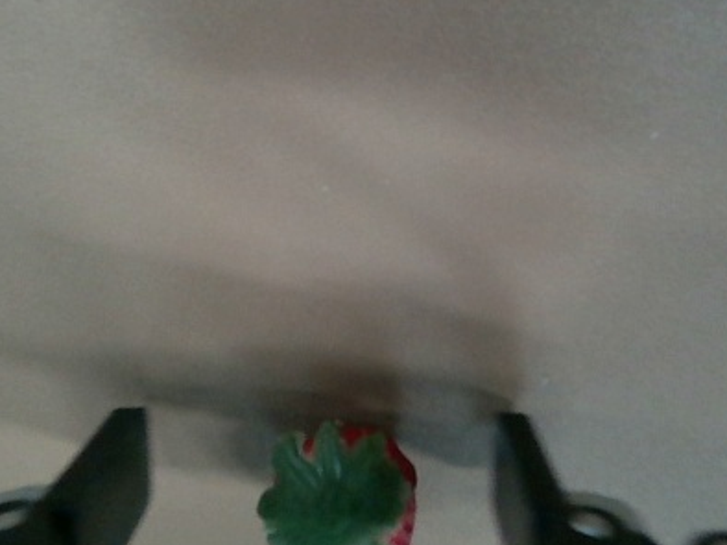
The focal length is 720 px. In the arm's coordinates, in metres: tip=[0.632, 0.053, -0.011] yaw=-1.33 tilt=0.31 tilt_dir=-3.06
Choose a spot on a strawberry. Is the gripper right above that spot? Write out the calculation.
Strawberry: pixel (338, 505)
Spot straight below the gripper: (326, 436)
Error right in the image ≈ 0.005 m
Error up in the image ≈ 0.007 m, ignoring height (the point only appears below the landing spot because of the viewpoint)
Image right, in the arm's axes = (cos(yaw), sin(yaw)) = (cos(-1.33), sin(-1.33)) = (0.238, -0.971)
Image up, in the arm's axes = (-sin(yaw), cos(yaw)) = (0.971, 0.238)
Move = error right × image right + error up × image up = 0.005 × (0.238, -0.971) + 0.007 × (0.971, 0.238) = (0.008, -0.003) m
Target = tip + move = (0.632, 0.053) + (0.008, -0.003) = (0.640, 0.050) m
Length of the move = √(0.008² + (-0.003)²) = 0.009 m
Lined up (within 0.02 m)? 0.009 < 0.02, so yes
